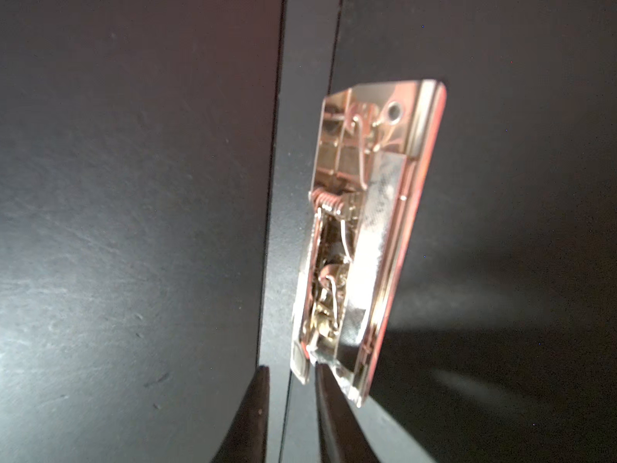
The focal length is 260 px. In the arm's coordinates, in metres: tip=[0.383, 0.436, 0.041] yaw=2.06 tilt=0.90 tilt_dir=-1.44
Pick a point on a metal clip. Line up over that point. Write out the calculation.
Metal clip: pixel (378, 129)
Spot straight below the gripper: (311, 361)
Offset right in the picture ≈ 0.021 m
Offset up in the picture ≈ 0.080 m
Picture right, in the arm's axes = (cos(yaw), sin(yaw)) = (cos(2.06), sin(2.06)) = (-0.470, 0.883)
Picture up, in the arm's axes = (-sin(yaw), cos(yaw)) = (-0.883, -0.470)
Move = offset right * picture right + offset up * picture up = 0.021 * (-0.470, 0.883) + 0.080 * (-0.883, -0.470) = (-0.081, -0.019) m
New position = tip + move = (0.383, 0.436) + (-0.081, -0.019) = (0.302, 0.417) m
Length of the move = sqrt((-0.081)^2 + (-0.019)^2) = 0.083 m
Already lined up (within 0.02 m)? 0.083 >= 0.02, so no
